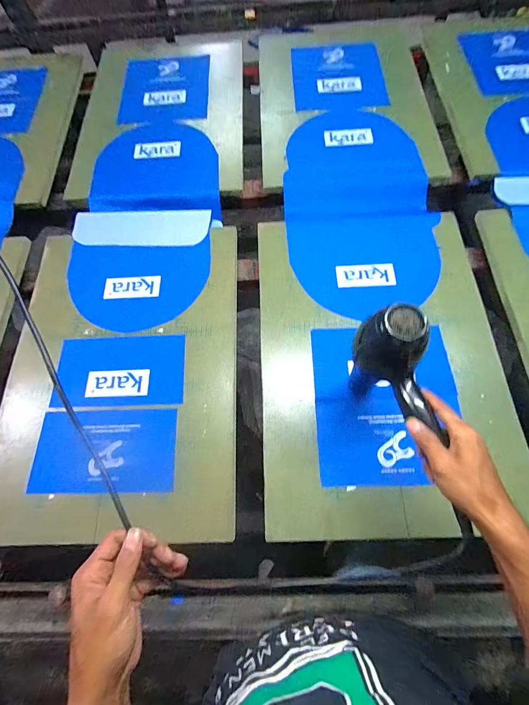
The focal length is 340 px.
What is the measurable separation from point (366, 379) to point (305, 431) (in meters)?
0.148

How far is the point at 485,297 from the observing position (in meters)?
0.739

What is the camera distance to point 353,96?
903mm

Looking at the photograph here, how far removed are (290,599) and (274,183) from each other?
0.843 metres

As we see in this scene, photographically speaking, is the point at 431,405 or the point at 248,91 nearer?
the point at 431,405

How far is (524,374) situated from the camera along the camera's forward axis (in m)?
0.634

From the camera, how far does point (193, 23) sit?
1091 millimetres

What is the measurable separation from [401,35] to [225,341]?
1122 millimetres

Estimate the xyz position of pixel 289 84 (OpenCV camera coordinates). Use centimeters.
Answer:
(7.0, -75.5, 94.4)

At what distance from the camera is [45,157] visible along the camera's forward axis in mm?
889

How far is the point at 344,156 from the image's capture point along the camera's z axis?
2.759 ft

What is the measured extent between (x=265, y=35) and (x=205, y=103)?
36.3 cm

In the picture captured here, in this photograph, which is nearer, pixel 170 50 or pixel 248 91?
pixel 248 91

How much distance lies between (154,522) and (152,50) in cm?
138.8

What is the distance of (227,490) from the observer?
0.569 meters

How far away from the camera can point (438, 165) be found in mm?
803

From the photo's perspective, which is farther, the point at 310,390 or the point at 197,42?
the point at 197,42

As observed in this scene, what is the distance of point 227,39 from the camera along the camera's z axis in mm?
1072

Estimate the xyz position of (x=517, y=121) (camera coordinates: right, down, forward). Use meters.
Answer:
(0.627, -0.573, 0.831)

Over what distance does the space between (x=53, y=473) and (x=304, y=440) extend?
1.449ft

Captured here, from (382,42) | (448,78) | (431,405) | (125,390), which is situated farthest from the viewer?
(382,42)

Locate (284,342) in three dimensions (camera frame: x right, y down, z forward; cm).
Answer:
(3.9, -1.9, 66.1)

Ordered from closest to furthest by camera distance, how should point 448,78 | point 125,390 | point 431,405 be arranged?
point 431,405 → point 125,390 → point 448,78
